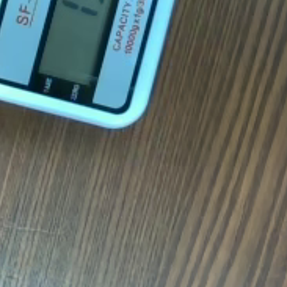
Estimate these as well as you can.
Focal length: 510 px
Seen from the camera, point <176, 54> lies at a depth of 20.7 cm.
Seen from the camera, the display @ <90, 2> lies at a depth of 18.3 cm.
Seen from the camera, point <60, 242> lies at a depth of 20.8 cm.
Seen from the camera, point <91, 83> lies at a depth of 18.8 cm.
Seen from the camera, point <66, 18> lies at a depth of 18.2 cm.
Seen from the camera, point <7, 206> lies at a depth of 20.4 cm.
